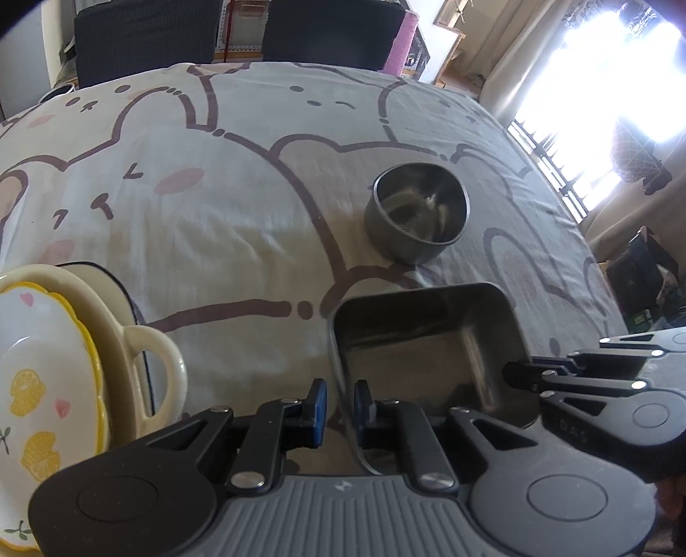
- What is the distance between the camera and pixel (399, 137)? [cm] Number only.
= 37.0
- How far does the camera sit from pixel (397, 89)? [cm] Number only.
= 44.9
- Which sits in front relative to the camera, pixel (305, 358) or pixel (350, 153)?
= pixel (305, 358)
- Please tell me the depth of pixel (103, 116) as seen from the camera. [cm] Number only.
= 26.2
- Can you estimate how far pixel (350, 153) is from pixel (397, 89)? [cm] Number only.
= 25.7
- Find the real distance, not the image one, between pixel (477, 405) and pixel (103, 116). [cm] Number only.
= 51.7
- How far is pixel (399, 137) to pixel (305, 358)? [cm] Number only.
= 31.9
